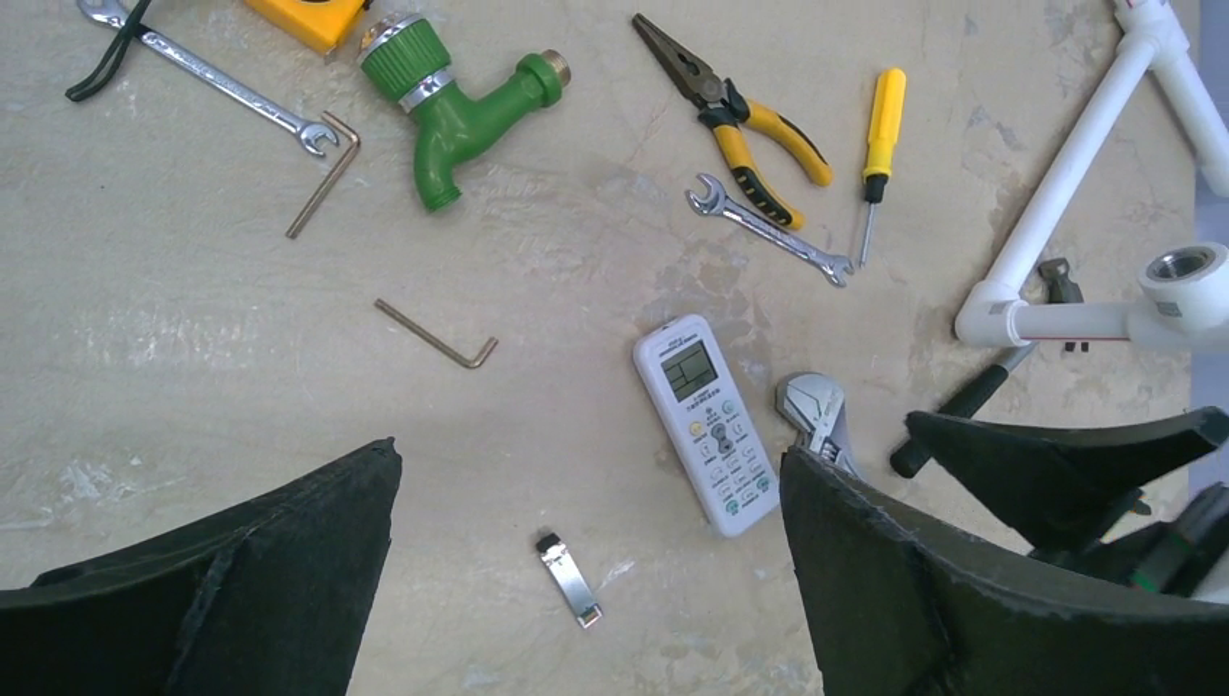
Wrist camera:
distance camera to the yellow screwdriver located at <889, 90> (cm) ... 43.4
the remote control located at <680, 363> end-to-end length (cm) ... 13.1
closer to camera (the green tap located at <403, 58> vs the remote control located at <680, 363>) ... green tap
